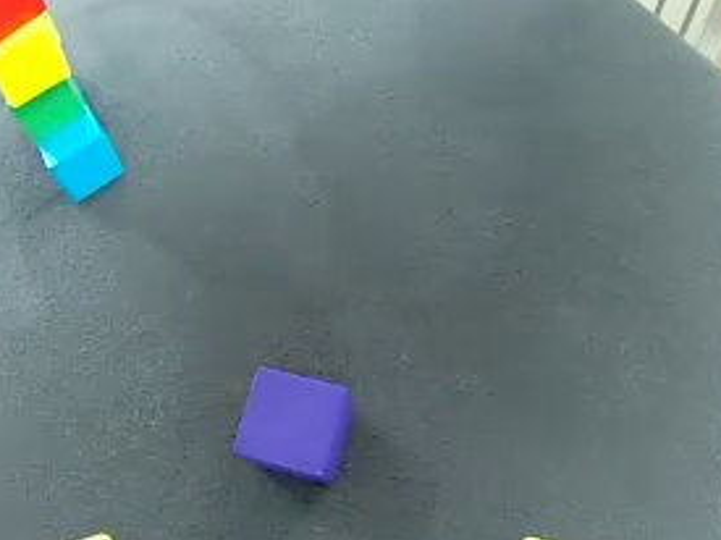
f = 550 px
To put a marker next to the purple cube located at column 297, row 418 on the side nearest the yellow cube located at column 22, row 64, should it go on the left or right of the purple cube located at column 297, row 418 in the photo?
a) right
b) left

b)

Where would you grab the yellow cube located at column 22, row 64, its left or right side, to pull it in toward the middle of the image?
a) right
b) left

a)

